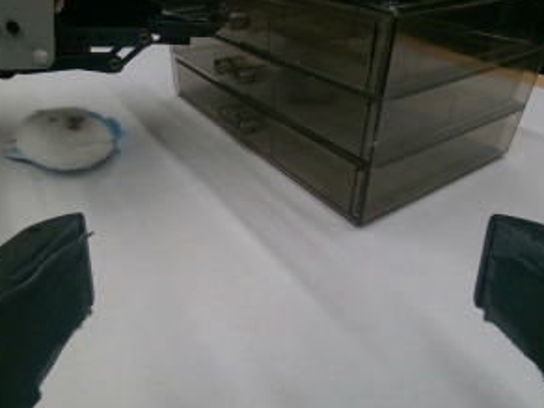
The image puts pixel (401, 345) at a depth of 15.8 centimetres.
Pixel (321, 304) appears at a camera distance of 17.4 centimetres.
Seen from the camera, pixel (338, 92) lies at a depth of 19.3 centimetres.
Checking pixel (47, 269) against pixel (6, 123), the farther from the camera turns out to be pixel (6, 123).
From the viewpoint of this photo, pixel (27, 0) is 16.3 centimetres away.
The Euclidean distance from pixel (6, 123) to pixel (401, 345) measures 33.5 centimetres.
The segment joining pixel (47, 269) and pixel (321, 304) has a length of 12.4 centimetres.
